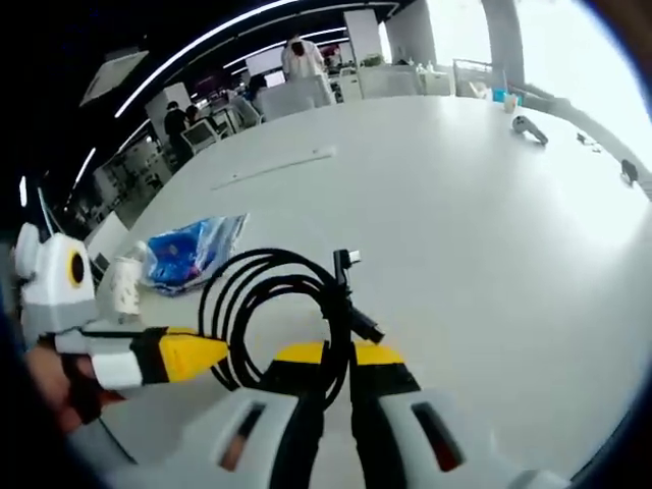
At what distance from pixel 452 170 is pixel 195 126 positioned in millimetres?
2826

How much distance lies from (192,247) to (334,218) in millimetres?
202

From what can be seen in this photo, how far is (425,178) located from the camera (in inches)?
11.09

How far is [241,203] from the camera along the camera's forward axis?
0.346 m

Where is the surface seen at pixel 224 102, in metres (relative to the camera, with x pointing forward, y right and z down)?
(2.467, -1.753, -2.296)

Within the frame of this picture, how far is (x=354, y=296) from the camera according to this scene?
0.185 metres

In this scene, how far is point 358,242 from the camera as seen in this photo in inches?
8.92

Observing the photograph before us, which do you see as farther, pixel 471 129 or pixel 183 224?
pixel 471 129

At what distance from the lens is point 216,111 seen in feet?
8.219

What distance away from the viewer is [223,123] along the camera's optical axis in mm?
2686

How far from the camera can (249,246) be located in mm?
264

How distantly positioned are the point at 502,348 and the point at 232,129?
12.648 ft

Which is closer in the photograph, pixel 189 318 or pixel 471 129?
pixel 189 318

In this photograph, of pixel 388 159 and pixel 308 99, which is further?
pixel 308 99

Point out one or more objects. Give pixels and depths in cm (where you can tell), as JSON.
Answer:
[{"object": "small white bottle", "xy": [124, 285]}, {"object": "coil", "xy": [269, 316], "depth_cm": 18.9}, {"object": "packet", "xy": [188, 250], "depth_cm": 25.2}]

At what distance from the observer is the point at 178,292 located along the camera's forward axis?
0.762ft

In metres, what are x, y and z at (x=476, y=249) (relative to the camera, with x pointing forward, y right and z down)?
(0.186, 0.145, 0.002)

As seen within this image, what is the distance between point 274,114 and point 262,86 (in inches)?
68.63
